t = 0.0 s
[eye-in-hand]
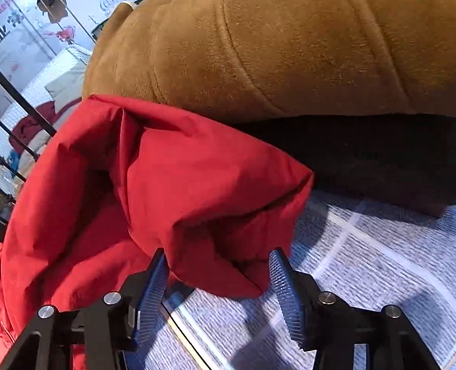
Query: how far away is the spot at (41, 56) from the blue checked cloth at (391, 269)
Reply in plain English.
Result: 270.7 cm or so.
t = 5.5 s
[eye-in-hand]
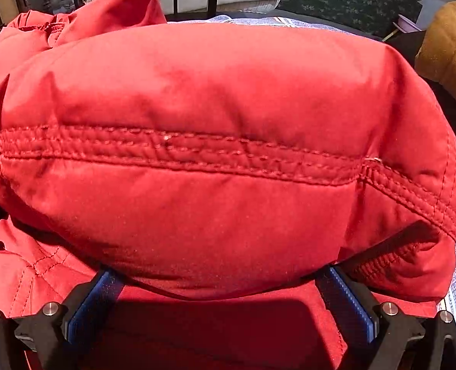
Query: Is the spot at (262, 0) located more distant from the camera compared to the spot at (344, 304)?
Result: yes
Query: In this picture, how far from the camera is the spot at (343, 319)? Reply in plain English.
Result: Close to 7.5 cm.
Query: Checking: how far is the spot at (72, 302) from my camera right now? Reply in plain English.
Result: I'd estimate 6.3 cm.
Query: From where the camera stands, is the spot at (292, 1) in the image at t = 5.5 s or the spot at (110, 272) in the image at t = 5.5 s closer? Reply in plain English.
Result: That's the spot at (110, 272) in the image at t = 5.5 s.
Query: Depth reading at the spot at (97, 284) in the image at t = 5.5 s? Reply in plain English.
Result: That's 7.5 cm.
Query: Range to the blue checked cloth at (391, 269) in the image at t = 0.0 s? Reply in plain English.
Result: About 14.5 cm.
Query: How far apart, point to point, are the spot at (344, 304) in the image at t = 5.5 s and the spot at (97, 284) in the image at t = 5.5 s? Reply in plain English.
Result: About 9.6 cm, straight-line.
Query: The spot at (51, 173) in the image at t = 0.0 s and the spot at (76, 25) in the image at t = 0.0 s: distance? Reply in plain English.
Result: That's roughly 257.9 cm.
